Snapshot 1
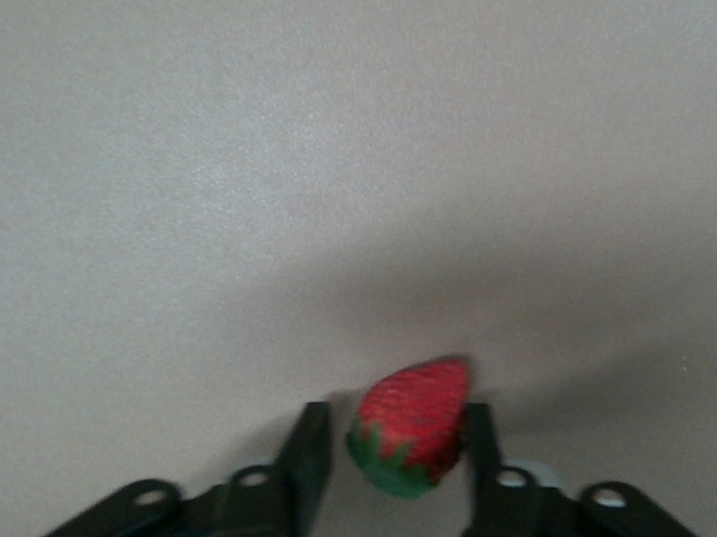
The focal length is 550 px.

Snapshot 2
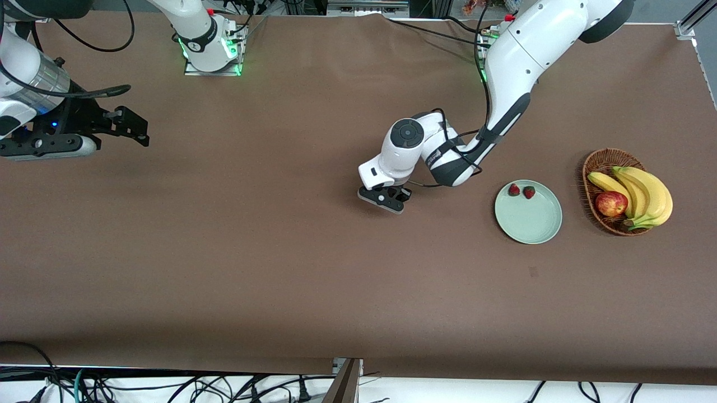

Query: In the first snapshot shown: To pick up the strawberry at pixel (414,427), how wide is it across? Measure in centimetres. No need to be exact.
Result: 3 centimetres
